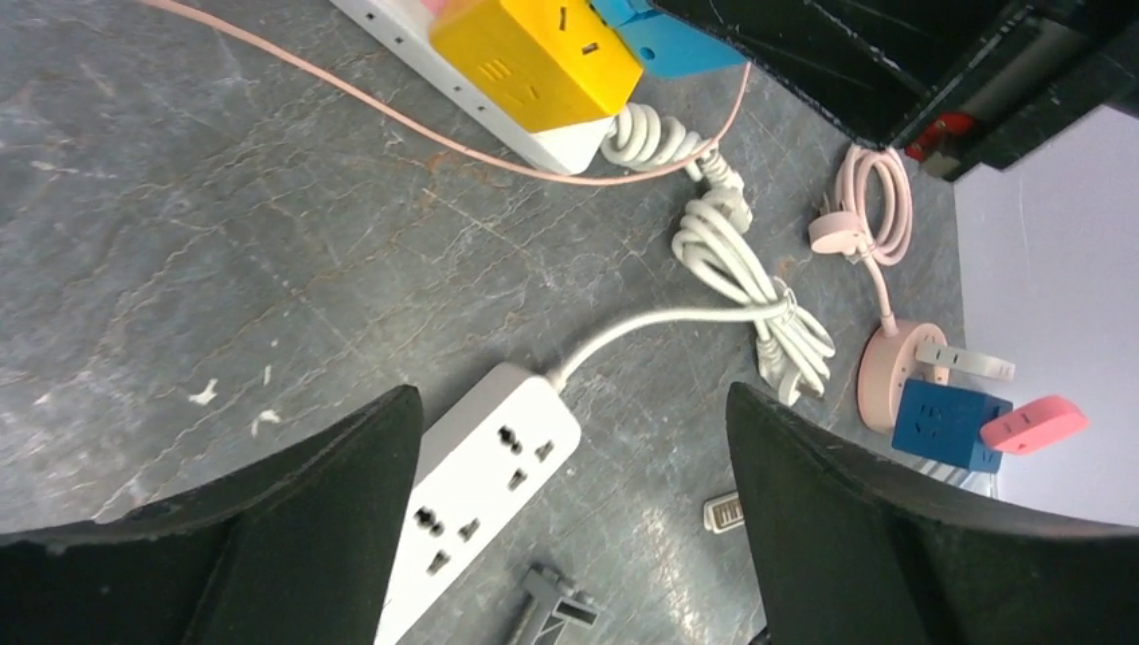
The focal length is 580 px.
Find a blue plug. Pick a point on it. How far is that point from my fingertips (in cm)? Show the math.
Where the fingertips would meet: pixel (571, 397), depth: about 14.9 cm
Blue plug: pixel (943, 413), depth: about 44.5 cm
Forward = object depth - fingertip depth = 44.5 - 14.9 = 29.6 cm
Right of the fingertips: about 28.3 cm
Down from the fingertips: about 5.0 cm
Total distance = sqrt(forward^2 + right^2 + down^2) = sqrt(29.6^2 + 28.3^2 + 5.0^2) = 41.3 cm
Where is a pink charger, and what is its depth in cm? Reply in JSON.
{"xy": [1049, 419], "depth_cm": 39.0}
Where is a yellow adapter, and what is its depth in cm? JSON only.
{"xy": [535, 50], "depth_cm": 19.1}
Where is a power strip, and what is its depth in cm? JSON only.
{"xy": [504, 437], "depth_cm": 27.1}
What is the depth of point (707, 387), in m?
0.38
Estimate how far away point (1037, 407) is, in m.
0.40
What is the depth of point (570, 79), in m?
0.20
